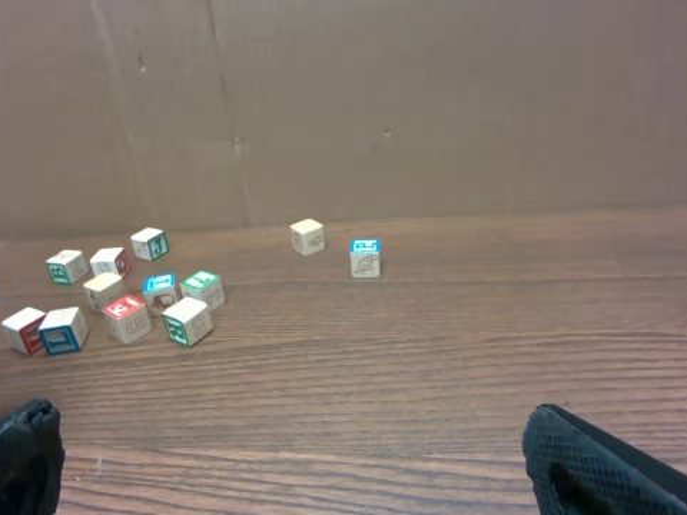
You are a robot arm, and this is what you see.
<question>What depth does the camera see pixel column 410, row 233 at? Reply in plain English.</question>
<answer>The distance between the camera and pixel column 410, row 233 comes out to 57.9 centimetres.</answer>
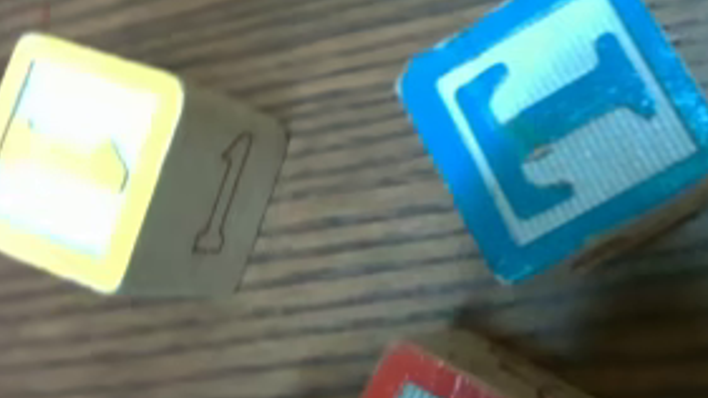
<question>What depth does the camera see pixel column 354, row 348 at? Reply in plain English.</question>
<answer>The distance between the camera and pixel column 354, row 348 comes out to 12.9 centimetres.</answer>
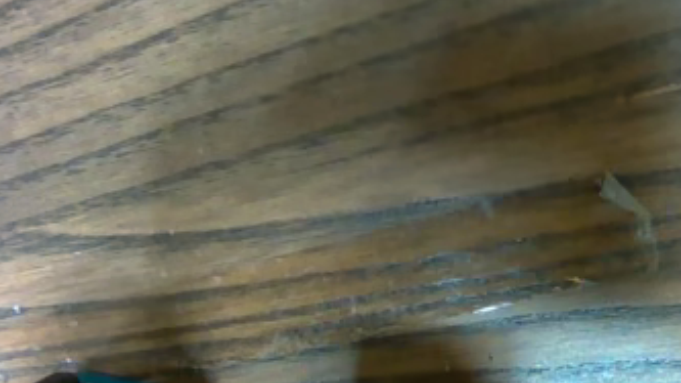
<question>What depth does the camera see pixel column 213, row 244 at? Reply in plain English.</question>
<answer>The distance between the camera and pixel column 213, row 244 comes out to 11.9 centimetres.</answer>
